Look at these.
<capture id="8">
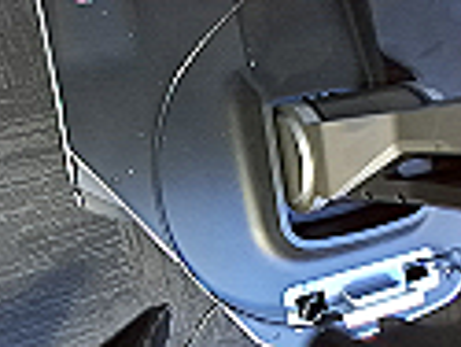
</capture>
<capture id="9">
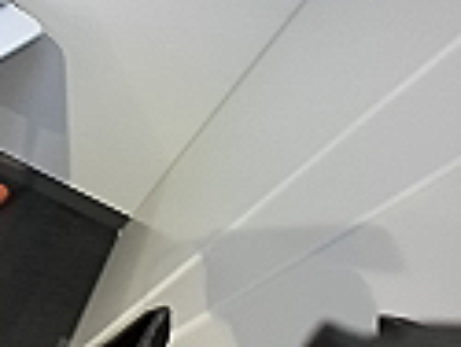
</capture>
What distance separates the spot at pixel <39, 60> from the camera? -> 857 millimeters
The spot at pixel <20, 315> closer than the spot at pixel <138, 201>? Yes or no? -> Yes
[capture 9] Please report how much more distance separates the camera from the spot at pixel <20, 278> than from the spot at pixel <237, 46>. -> 161 millimeters
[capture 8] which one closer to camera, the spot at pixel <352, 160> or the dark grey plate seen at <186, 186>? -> The spot at pixel <352, 160>
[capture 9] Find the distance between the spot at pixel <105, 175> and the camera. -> 1093 millimeters
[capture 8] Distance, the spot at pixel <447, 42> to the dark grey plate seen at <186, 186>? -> 433 millimeters
